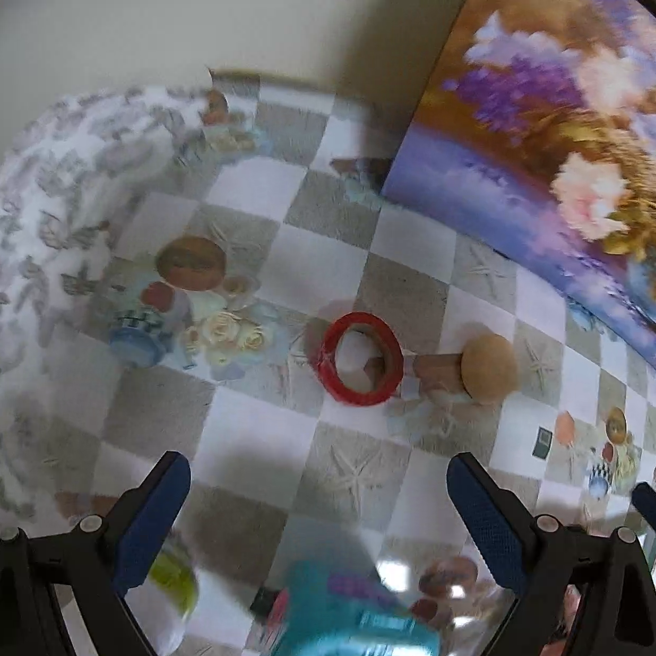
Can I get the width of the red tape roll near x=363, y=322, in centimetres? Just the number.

5.4

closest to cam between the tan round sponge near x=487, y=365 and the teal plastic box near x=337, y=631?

teal plastic box

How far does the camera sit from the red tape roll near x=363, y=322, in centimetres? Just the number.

19.9

